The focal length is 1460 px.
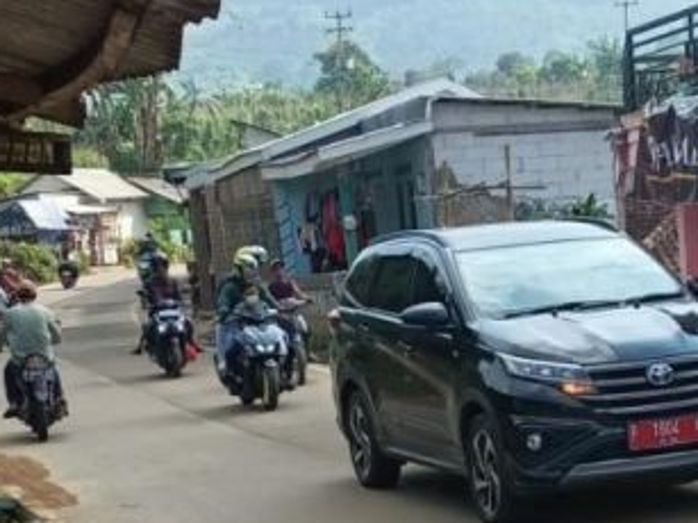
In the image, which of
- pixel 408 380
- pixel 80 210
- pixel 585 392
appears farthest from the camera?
pixel 80 210

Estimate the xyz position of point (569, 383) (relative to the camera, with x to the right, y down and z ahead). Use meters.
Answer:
(1.24, 0.68, 8.19)

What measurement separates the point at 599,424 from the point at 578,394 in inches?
7.8

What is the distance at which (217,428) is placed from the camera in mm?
15844

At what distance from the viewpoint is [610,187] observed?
23.8 m

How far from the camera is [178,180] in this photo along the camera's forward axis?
146 ft

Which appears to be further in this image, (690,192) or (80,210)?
(80,210)

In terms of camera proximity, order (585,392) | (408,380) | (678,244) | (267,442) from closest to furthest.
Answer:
(585,392), (408,380), (267,442), (678,244)

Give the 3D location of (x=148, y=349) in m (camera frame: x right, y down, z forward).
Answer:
(-3.10, 1.34, 23.76)

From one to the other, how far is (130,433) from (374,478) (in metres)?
5.88

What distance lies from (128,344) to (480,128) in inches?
379

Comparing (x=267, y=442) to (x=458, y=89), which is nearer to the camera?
(x=267, y=442)

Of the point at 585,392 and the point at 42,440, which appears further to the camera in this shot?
the point at 42,440

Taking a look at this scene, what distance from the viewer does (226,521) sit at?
34.3 ft

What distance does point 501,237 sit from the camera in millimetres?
10054

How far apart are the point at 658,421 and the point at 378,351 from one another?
2859 millimetres

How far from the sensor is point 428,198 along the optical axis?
2366 cm

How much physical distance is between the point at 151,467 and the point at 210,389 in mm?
6622

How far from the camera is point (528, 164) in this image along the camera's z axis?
2382 cm

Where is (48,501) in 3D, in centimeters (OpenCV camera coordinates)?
(-232, 186, 1211)

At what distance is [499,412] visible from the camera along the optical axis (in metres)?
8.42

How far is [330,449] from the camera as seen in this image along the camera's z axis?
13.5 metres

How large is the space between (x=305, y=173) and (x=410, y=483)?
18555mm
